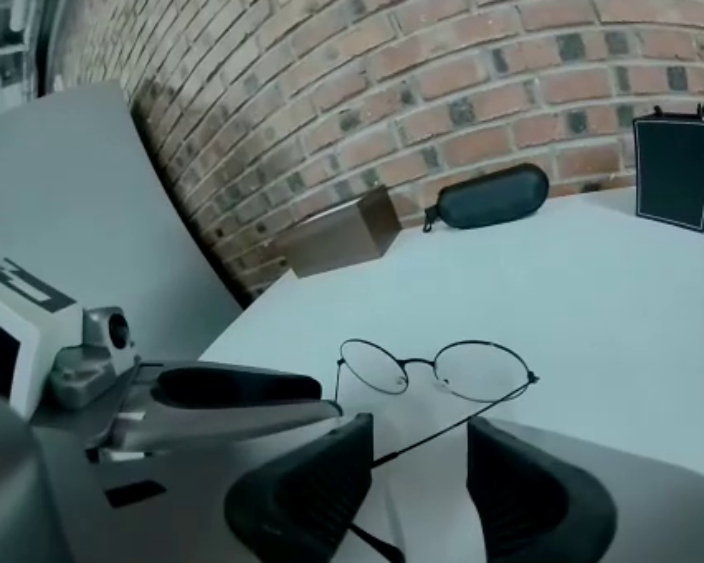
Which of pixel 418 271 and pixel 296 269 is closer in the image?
pixel 418 271

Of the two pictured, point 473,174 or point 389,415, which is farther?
point 473,174

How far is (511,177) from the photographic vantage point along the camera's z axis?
0.275 meters

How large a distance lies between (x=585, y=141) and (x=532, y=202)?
0.539ft

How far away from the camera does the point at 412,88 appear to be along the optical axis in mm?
340

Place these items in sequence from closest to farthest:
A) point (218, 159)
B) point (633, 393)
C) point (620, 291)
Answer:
point (633, 393) < point (620, 291) < point (218, 159)

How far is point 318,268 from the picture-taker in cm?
47.6

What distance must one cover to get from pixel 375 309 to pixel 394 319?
38 mm

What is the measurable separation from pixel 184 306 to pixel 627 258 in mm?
889

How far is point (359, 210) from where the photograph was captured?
0.372 m

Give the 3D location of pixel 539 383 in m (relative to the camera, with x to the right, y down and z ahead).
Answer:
(0.115, 0.065, 0.120)

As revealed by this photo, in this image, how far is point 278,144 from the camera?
50.5cm

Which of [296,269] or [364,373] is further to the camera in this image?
[296,269]

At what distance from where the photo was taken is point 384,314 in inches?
10.66

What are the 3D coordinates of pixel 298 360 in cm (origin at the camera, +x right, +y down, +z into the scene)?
(-6.3, 8.8, 28.0)

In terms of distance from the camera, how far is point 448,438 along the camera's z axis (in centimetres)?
12.8

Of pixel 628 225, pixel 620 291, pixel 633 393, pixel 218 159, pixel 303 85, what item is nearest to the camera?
pixel 633 393

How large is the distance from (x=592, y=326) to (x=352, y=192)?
460 mm

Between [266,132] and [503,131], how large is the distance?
46.0 centimetres

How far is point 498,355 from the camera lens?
0.506 feet

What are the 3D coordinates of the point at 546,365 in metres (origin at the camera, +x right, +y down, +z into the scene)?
(0.125, 0.056, 0.126)

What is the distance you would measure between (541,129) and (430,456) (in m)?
0.448

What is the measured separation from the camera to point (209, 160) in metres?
0.614
